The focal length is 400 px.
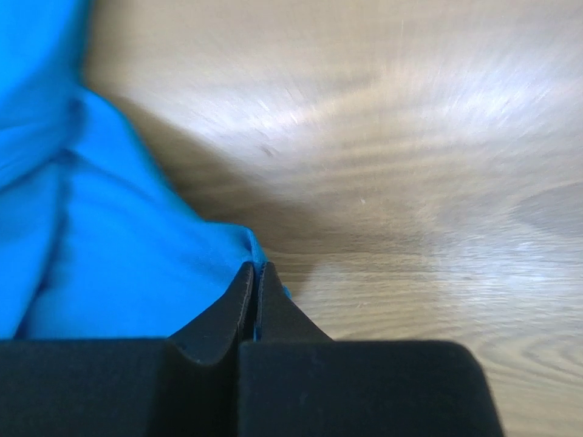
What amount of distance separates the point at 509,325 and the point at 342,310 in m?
0.079

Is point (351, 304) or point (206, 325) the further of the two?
point (351, 304)

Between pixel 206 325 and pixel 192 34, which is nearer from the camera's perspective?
pixel 206 325

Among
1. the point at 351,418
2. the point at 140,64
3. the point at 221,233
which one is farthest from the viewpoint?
the point at 140,64

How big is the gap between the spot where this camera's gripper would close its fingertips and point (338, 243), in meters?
0.062

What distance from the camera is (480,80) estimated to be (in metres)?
0.173

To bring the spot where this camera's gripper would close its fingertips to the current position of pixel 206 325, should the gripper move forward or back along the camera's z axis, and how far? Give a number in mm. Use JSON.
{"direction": "back", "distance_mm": 62}

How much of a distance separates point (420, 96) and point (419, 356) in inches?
6.54

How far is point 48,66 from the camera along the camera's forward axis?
0.192 metres

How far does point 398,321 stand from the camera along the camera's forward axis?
0.201 metres

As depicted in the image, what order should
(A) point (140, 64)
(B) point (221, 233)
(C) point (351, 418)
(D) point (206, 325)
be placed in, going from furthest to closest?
(A) point (140, 64), (B) point (221, 233), (D) point (206, 325), (C) point (351, 418)

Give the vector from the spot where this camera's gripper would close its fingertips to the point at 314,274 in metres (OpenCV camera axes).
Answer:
(0.023, 0.008, 0.056)

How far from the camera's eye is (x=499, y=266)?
0.611 feet

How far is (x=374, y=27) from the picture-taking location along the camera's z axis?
0.581 feet

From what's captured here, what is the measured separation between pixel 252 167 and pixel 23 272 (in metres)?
0.150

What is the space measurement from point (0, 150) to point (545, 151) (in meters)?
0.259

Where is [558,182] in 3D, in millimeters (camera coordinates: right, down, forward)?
(115, -16, 175)

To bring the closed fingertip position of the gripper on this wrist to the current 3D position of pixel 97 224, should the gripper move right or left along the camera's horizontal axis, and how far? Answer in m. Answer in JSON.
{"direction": "left", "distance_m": 0.098}

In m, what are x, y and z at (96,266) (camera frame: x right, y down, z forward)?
(-0.114, 0.028, 0.226)

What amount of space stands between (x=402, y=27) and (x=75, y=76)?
16.5cm

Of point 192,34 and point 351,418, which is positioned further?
point 192,34

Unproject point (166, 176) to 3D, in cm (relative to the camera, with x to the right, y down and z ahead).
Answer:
(-6.8, -2.2, 21.1)

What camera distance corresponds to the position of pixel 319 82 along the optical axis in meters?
0.186

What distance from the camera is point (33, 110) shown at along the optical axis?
0.196 m

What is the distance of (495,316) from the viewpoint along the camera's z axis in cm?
19.1

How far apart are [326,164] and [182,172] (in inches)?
3.01

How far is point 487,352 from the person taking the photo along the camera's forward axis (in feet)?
0.640
